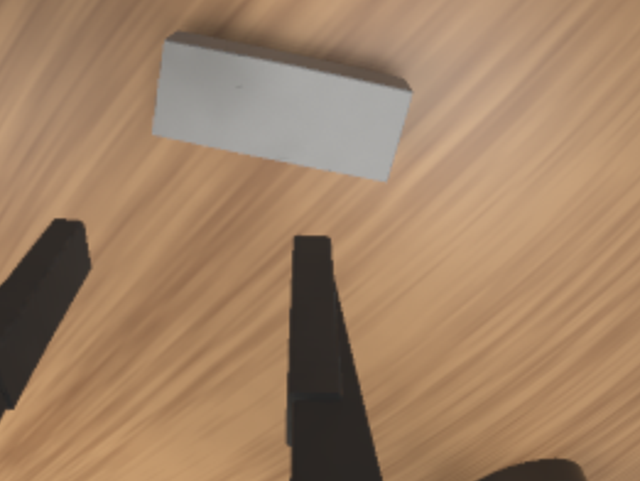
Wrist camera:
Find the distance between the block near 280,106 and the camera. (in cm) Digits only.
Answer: 15.0
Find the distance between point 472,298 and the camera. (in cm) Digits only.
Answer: 20.9
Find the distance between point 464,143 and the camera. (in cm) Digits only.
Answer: 17.5
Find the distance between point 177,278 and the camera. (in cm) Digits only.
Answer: 20.1
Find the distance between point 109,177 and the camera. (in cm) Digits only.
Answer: 18.0
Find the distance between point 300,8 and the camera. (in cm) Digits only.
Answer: 15.1
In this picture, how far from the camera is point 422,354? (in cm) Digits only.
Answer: 22.4
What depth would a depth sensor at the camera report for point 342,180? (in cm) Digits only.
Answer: 18.1
